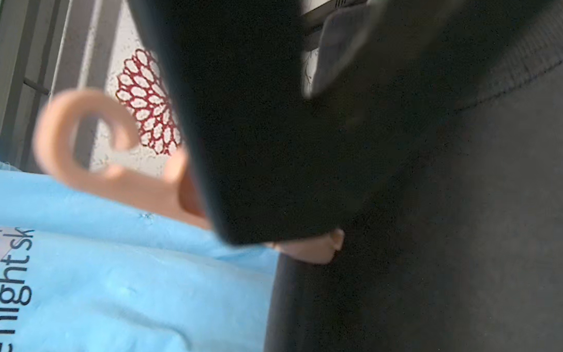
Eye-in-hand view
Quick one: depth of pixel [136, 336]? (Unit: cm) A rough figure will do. 25 cm
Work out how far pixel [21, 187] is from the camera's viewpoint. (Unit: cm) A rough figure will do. 28 cm
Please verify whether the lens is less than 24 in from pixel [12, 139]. yes
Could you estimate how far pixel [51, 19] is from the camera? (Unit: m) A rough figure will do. 0.40 m
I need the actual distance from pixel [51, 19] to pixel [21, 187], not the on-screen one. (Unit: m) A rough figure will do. 0.21 m
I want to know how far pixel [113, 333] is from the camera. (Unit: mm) 246 mm
